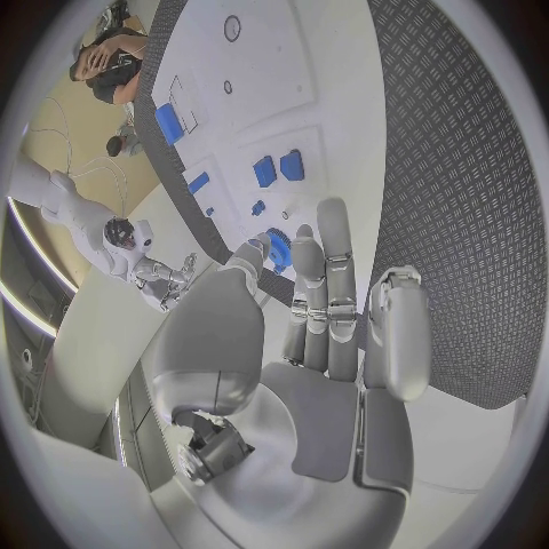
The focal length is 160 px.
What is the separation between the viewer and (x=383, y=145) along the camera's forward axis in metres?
0.081

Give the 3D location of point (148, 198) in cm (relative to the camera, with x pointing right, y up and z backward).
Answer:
(-93.3, 44.8, -85.7)

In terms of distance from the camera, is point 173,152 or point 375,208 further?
point 173,152

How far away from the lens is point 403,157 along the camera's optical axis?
0.078 metres

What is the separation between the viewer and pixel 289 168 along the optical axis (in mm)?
123

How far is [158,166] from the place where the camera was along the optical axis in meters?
0.401

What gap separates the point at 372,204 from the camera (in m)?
0.113

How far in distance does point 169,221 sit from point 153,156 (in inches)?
28.82

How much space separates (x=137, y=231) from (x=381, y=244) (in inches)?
15.53

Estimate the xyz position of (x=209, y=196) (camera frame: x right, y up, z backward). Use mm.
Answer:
(-126, 120, -267)

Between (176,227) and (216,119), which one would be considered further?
(176,227)

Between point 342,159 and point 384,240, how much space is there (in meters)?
0.075

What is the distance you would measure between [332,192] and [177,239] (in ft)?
4.130

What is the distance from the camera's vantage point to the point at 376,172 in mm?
96

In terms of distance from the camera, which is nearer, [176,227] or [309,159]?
[309,159]

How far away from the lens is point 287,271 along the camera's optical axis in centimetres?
28.5

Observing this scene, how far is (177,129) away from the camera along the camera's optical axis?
0.619 ft

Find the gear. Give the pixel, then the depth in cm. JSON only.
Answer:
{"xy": [278, 251], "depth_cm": 22.5}
